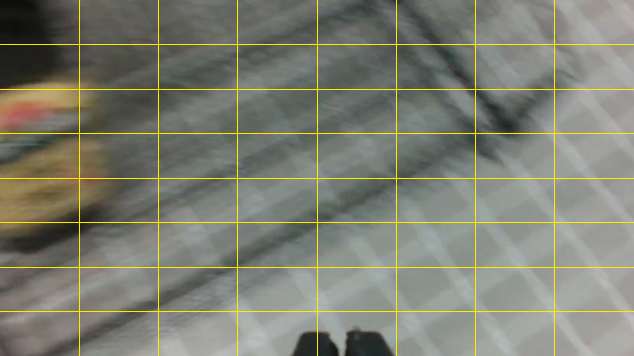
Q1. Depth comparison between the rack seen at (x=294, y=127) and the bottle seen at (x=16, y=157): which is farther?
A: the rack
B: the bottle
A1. A: the rack

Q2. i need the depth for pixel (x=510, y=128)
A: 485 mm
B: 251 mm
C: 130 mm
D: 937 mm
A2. A: 485 mm

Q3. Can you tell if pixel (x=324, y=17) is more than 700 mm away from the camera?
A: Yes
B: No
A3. B: No

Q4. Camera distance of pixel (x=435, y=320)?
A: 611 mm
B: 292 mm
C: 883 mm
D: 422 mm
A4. D: 422 mm

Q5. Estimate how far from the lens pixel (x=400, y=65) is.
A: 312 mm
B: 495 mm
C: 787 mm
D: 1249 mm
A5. B: 495 mm

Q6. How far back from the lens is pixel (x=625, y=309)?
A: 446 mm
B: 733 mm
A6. A: 446 mm

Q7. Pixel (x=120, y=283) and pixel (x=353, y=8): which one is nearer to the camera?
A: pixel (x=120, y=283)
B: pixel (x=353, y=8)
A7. A: pixel (x=120, y=283)

